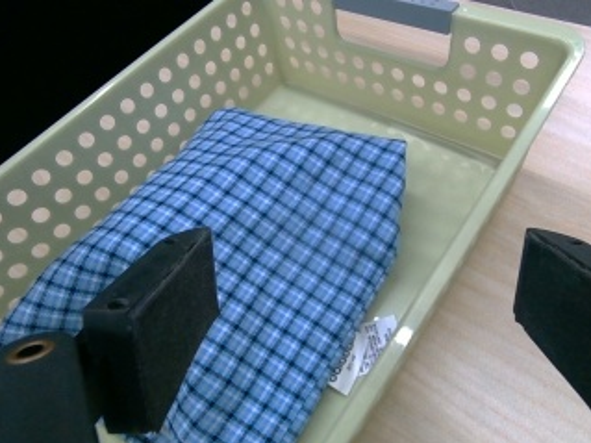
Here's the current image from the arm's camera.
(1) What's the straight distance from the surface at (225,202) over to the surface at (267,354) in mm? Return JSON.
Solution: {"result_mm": 76}
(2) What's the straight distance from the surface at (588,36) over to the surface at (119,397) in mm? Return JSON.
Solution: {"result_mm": 371}
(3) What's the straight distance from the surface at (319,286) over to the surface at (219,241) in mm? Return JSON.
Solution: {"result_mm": 54}
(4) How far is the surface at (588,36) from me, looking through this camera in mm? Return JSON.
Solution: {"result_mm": 285}
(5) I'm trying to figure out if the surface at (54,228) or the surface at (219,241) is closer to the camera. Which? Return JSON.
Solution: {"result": "surface at (219,241)"}
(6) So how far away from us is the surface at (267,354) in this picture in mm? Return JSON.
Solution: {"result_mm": 190}
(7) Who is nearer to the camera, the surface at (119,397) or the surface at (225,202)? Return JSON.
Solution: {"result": "surface at (119,397)"}
